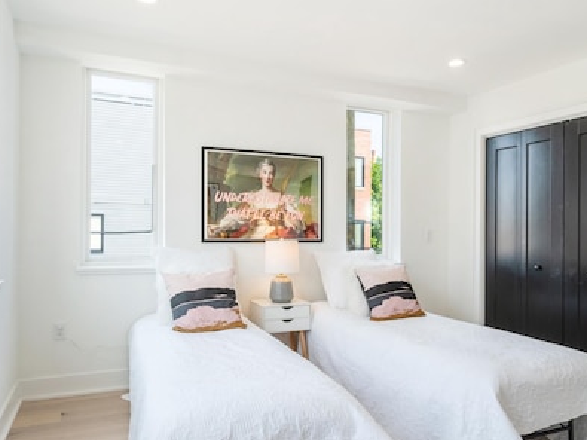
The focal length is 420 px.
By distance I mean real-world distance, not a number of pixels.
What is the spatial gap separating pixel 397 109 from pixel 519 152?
3.62 feet

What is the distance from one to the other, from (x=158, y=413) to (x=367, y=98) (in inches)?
125

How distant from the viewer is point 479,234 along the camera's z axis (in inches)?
162

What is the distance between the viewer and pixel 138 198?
3224 millimetres

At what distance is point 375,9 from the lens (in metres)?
2.63

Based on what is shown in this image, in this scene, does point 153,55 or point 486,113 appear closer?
point 153,55

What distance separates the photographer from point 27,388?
8.92ft

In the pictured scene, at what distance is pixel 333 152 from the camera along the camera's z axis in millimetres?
3898

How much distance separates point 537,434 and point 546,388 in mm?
505

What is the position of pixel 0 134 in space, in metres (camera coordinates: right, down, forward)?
(-1.61, -0.47, 2.20)

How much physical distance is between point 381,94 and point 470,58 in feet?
2.44

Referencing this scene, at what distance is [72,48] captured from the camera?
2742mm

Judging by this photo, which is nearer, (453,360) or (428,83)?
(453,360)

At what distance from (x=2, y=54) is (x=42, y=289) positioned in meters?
1.53

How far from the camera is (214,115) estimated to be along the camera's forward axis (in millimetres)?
3411

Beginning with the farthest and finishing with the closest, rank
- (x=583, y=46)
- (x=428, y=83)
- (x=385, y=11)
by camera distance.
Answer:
(x=428, y=83) → (x=583, y=46) → (x=385, y=11)

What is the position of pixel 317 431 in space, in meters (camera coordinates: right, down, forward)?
(0.08, 0.82, 1.60)

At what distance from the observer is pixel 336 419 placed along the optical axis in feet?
5.39

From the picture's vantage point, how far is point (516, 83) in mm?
3881

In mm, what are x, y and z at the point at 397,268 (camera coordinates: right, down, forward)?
(802, 392, 3434)

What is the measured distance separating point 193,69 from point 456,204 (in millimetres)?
2810

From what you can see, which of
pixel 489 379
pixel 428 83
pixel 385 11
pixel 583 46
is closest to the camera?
pixel 489 379

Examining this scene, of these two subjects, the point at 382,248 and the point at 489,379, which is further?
the point at 382,248
